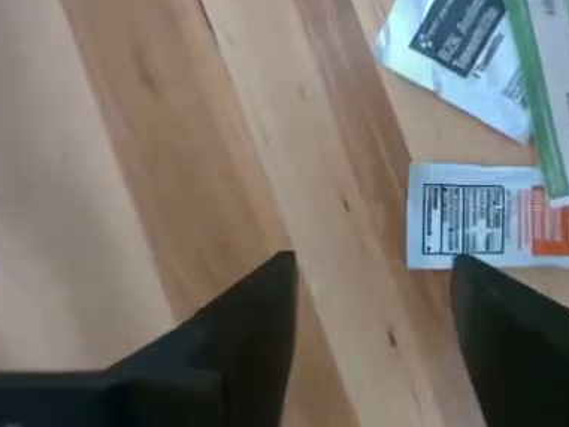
* **depth of the white-and-orange packet at (508, 217):** 145 mm
* **point (163, 305) distance to camera:** 166 mm
* **depth reading for point (344, 359):** 156 mm
* **viewer distance to point (566, 382):** 60 mm
* **camera-nearest of point (507, 312) and point (300, 78):** Point (507, 312)
* **depth to point (130, 97):** 166 mm
* **point (23, 244) camera range:** 174 mm
